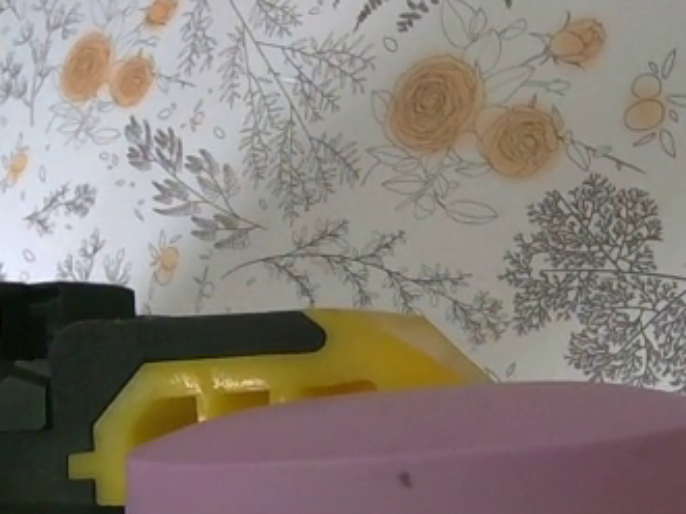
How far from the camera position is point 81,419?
0.111 meters

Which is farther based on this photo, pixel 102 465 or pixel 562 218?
pixel 562 218

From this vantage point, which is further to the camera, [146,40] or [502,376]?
[146,40]

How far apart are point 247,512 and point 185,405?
47 millimetres

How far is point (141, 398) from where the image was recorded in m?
0.110

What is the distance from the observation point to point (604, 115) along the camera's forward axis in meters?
0.278

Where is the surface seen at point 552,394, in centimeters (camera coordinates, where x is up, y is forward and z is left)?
(-1.4, 8.1, -2.1)

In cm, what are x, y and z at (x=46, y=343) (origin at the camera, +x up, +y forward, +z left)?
(-1.5, 14.0, 5.2)

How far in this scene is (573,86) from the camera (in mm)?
287

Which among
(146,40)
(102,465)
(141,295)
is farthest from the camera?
(146,40)

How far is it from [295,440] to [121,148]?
1.177ft

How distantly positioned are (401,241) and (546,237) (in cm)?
5.6

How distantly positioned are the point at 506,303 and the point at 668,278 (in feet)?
0.175

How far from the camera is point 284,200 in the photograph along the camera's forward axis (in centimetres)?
34.3

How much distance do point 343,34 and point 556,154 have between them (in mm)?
115

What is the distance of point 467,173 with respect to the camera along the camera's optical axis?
300mm

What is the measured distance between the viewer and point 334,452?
6.7 centimetres

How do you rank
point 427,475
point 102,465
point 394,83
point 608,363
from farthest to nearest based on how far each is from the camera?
point 394,83 → point 608,363 → point 102,465 → point 427,475

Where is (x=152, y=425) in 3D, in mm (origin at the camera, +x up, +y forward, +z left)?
(-23, 111, 26)

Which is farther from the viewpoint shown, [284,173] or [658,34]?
[284,173]

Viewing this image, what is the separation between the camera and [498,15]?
311mm

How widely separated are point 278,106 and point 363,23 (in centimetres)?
5.1

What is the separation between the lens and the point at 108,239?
1.299 ft
